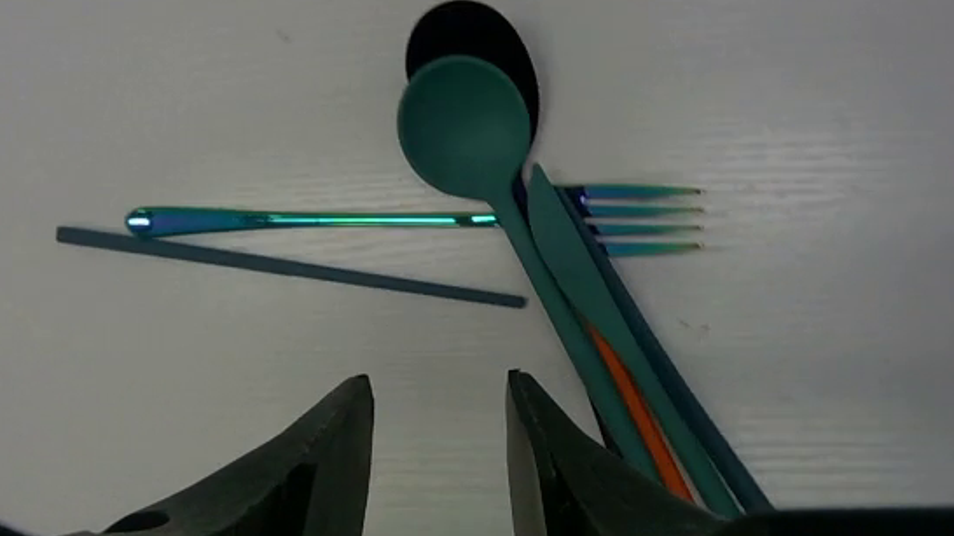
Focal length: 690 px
After turning the picture upside down, would the teal fork located at (339, 219) end up nearer the bottom edge than the teal knife located at (600, 315)? yes
Would moving the gripper rightward in the image take it from the dark blue stick located at (287, 266) toward the teal spoon located at (463, 130)? yes
In the camera image, which way should you not move to go from the red-orange stick located at (635, 409) toward the teal spoon located at (463, 130), right or left? right
If this photo were rotated 180 degrees, which would then sit nearer the bottom edge, the dark blue stick located at (287, 266) or the red-orange stick located at (635, 409)? the dark blue stick
